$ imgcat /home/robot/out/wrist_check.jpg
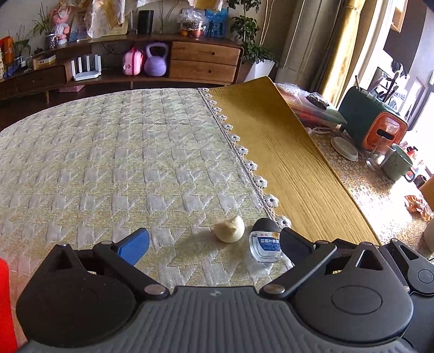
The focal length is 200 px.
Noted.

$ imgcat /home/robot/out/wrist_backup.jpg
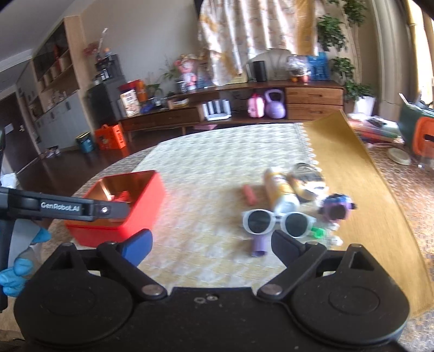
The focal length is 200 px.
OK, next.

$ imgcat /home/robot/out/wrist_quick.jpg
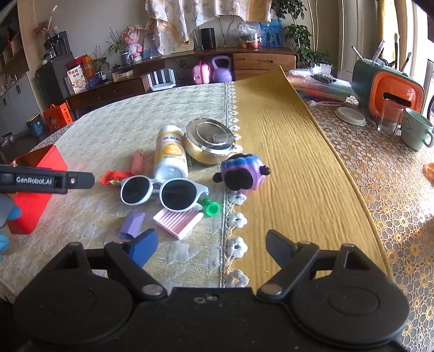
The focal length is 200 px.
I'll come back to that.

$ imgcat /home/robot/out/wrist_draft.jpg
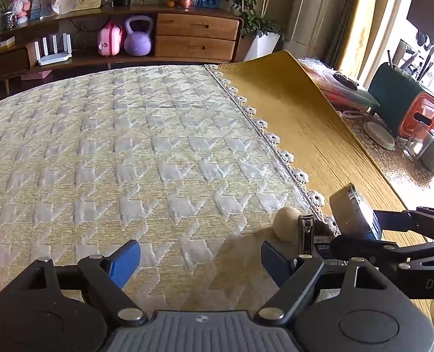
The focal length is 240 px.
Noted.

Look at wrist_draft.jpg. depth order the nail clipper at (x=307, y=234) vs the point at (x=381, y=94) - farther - the point at (x=381, y=94)
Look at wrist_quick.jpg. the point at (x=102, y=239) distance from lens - 215 mm
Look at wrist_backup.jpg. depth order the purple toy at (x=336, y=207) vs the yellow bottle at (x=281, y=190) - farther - the yellow bottle
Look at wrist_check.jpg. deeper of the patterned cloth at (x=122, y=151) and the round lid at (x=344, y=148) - the round lid
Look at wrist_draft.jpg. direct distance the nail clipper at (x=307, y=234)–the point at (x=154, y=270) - 119 mm
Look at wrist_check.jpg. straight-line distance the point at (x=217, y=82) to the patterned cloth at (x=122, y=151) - 1351 mm
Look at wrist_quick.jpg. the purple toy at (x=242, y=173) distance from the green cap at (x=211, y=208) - 52 mm
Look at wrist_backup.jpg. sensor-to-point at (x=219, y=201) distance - 406 mm
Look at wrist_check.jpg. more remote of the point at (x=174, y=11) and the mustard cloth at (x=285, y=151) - the point at (x=174, y=11)
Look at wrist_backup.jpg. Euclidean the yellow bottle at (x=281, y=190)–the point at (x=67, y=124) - 3741 mm
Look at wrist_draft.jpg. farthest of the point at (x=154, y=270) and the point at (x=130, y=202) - the point at (x=130, y=202)
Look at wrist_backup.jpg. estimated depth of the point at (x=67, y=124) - 2738 mm
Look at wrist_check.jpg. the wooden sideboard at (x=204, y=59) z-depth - 1274 mm
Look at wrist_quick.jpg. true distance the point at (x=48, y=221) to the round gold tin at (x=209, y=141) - 291 mm
